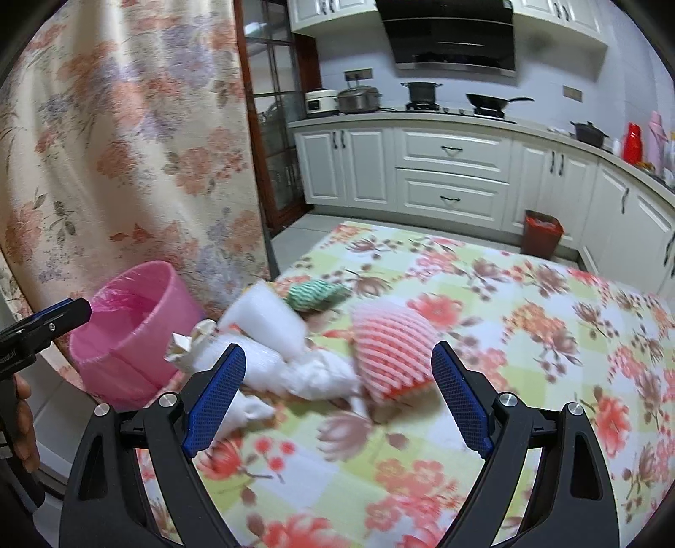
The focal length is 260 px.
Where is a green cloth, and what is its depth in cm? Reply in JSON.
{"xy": [319, 295], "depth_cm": 33.6}
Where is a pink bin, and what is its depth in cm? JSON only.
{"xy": [148, 320], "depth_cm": 25.4}
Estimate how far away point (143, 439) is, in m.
0.052
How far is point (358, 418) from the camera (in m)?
0.222
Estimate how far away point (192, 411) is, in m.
0.066
